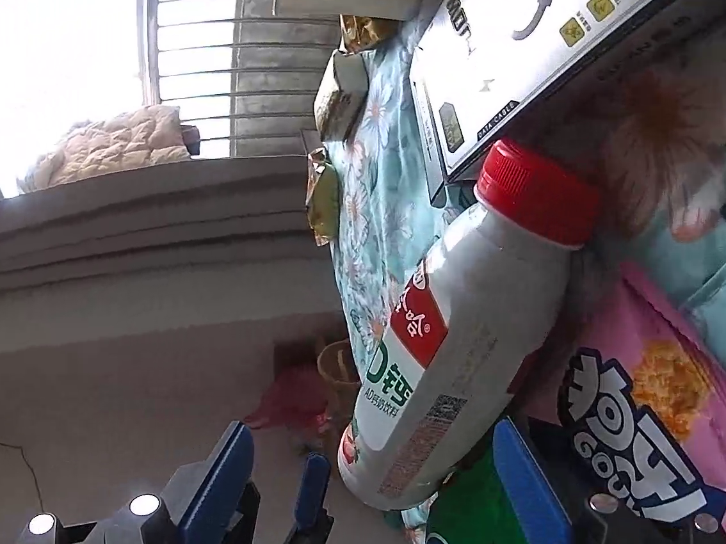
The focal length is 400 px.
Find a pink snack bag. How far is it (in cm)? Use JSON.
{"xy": [667, 436], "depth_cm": 8.1}
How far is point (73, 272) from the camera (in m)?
1.08
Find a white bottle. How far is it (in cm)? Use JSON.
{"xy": [471, 320], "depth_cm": 11.5}
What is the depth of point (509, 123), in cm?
10.6
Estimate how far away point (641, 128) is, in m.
0.08
